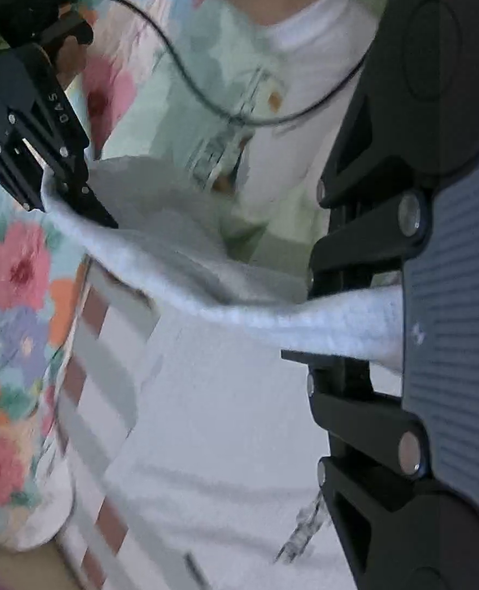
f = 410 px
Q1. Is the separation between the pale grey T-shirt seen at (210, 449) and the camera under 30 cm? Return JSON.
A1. {"result": false}

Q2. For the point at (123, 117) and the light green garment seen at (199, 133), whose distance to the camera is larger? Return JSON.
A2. {"result": "point at (123, 117)"}

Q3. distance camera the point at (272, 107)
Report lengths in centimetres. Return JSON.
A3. {"result_cm": 39.2}

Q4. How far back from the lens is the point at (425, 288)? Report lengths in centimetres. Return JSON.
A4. {"result_cm": 6.1}

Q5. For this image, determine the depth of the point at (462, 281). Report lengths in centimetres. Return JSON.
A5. {"result_cm": 5.3}

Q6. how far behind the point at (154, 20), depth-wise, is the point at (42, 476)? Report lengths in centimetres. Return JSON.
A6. {"result_cm": 9.0}

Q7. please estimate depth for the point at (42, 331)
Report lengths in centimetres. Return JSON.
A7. {"result_cm": 63.7}

